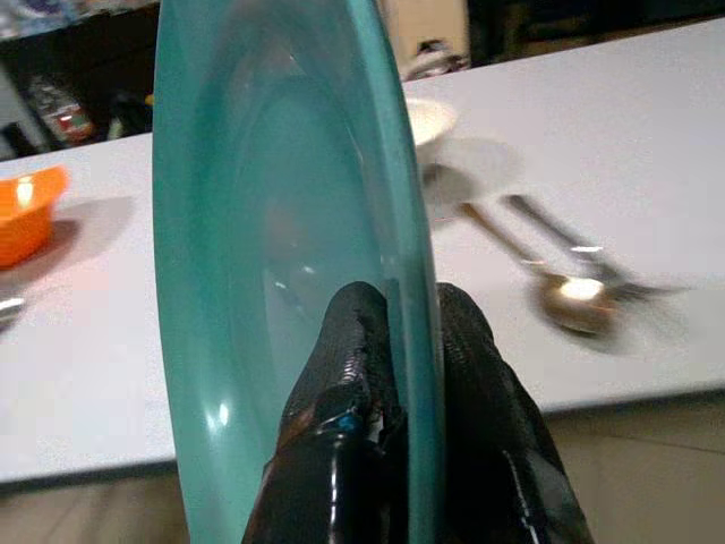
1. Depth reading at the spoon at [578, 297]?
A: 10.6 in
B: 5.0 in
A
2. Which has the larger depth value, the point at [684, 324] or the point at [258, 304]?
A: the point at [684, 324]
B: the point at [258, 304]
A
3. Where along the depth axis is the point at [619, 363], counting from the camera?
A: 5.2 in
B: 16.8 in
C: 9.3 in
C
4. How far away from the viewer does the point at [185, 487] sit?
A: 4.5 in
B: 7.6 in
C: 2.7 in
B
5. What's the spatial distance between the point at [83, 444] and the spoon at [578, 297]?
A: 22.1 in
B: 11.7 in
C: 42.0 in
B
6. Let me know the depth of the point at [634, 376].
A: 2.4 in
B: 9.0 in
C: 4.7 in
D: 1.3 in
B
